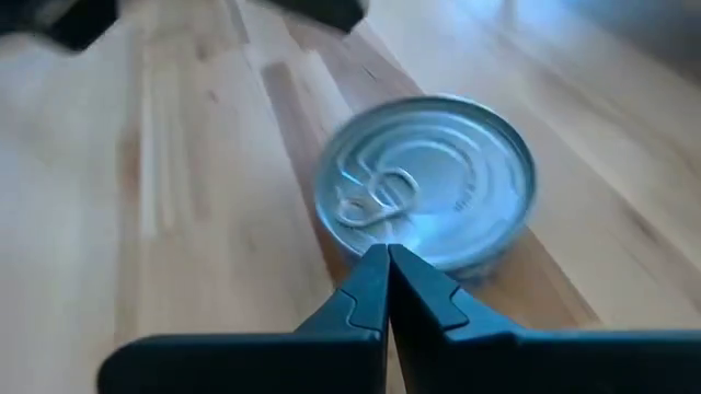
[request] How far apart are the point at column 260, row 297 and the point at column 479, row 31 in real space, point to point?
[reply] About 21.7 centimeters, straight-line.
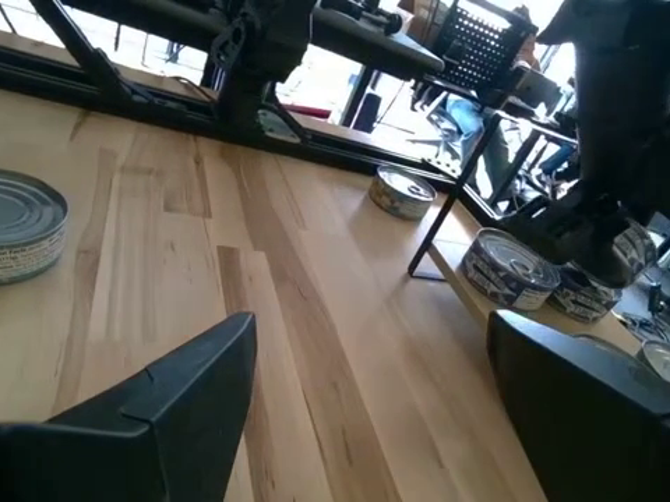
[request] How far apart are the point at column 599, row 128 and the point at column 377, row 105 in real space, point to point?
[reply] About 273.4 centimeters, straight-line.
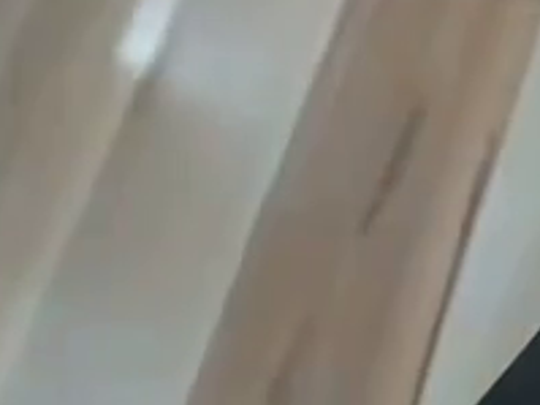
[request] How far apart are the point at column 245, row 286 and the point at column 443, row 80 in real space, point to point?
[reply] About 5.2 centimeters, straight-line.
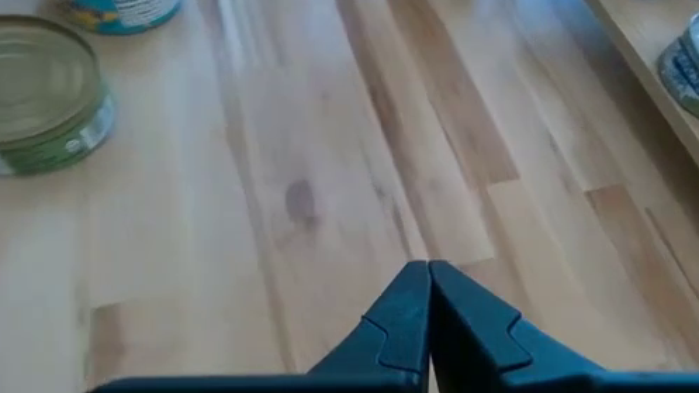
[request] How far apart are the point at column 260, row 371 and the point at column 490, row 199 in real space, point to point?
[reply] About 17.5 centimeters, straight-line.
